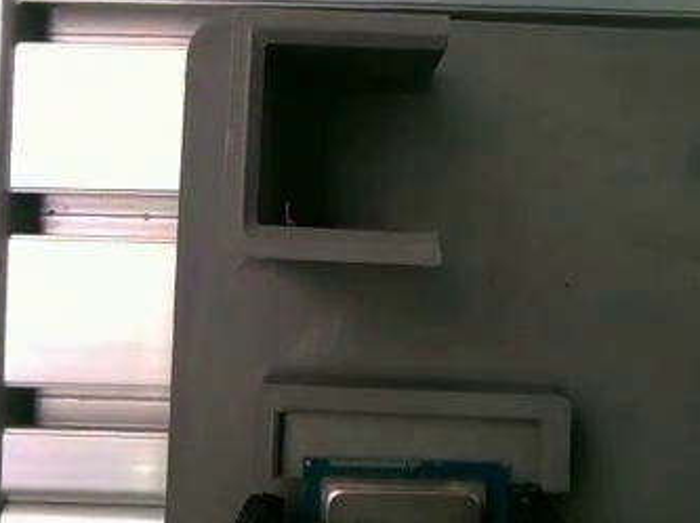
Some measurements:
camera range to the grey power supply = Not visible.
the square open-sided pocket z-depth = 0.164 metres.
point (x=213, y=398) range from camera = 0.166 metres.
point (x=644, y=202) depth (from camera) = 0.165 metres.
